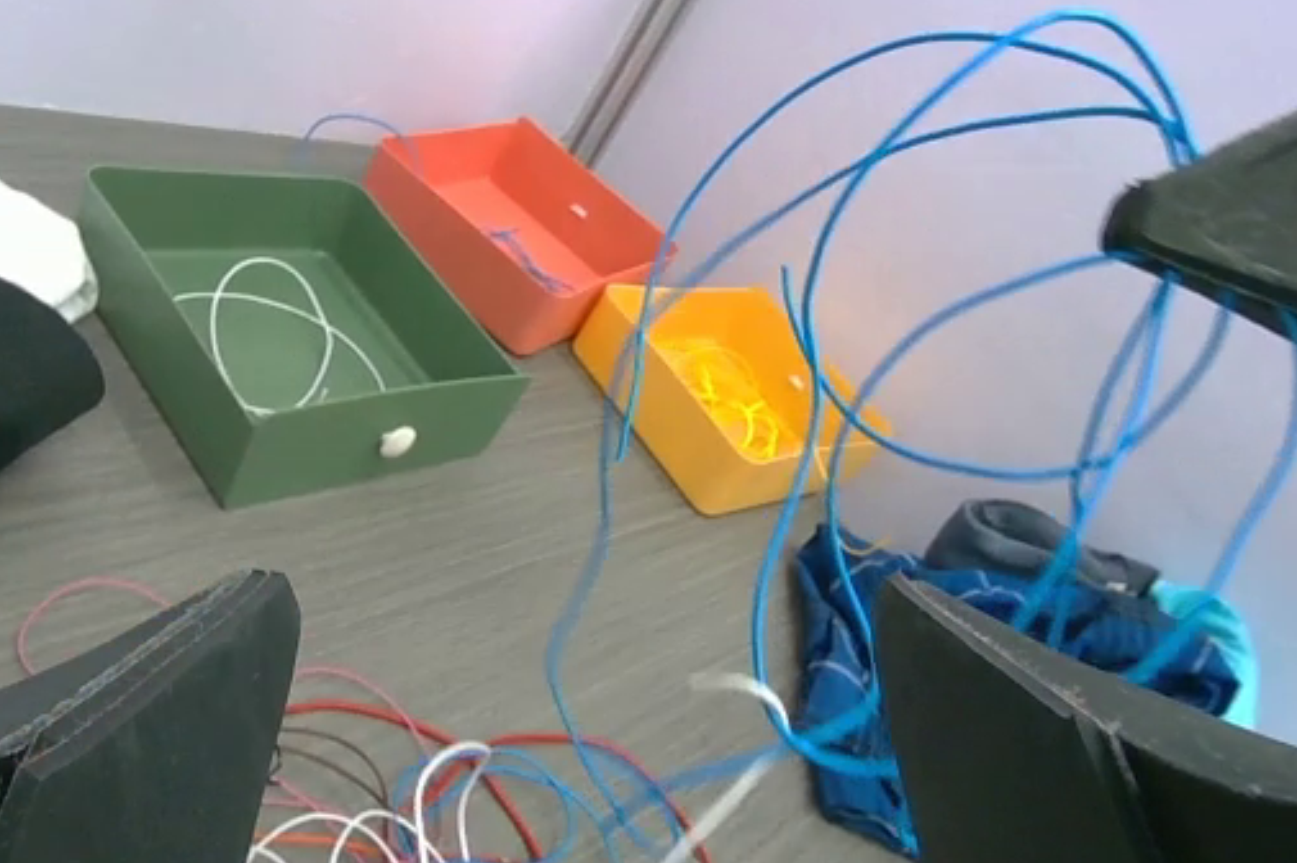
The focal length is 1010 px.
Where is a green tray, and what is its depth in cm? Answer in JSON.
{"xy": [412, 363], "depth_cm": 65.0}
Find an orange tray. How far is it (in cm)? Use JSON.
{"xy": [509, 219], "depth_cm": 86.4}
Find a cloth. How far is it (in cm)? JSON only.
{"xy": [1108, 630], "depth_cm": 58.6}
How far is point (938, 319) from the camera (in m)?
0.79
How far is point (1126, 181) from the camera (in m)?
0.69
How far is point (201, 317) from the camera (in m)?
0.58
